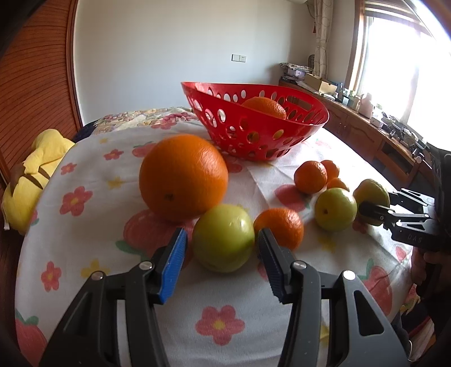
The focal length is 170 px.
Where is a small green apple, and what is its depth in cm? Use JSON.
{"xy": [223, 237], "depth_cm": 11.1}
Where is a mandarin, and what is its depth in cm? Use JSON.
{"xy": [279, 229], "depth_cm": 12.6}
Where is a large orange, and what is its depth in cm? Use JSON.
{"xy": [183, 178], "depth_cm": 12.1}
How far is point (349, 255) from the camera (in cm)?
14.8
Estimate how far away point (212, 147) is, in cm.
14.6
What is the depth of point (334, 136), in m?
0.417
